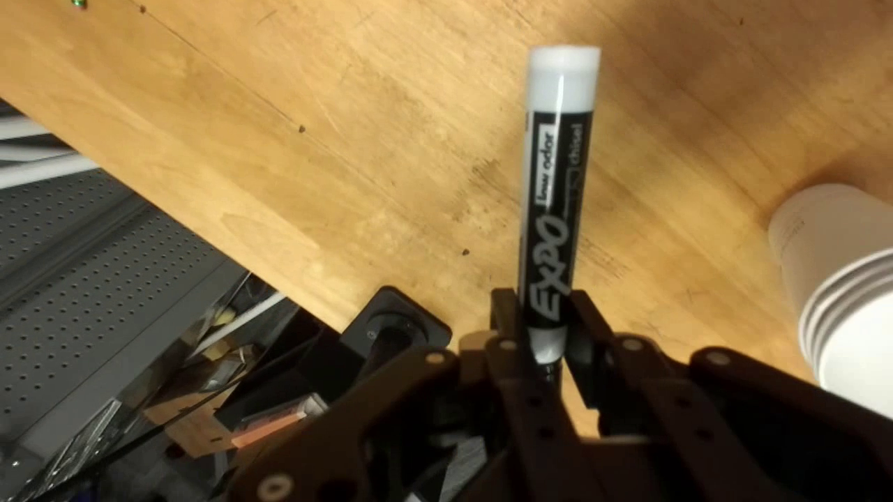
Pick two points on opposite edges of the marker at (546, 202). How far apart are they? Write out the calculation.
True size ~ 1.6 cm
Opposite edges: (522, 200), (580, 207)
Apparent size = sqrt((580 - 522)**2 + (207 - 200)**2) = 58 px
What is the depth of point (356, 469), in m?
0.088
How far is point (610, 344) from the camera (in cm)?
13.0
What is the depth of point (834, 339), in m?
0.224
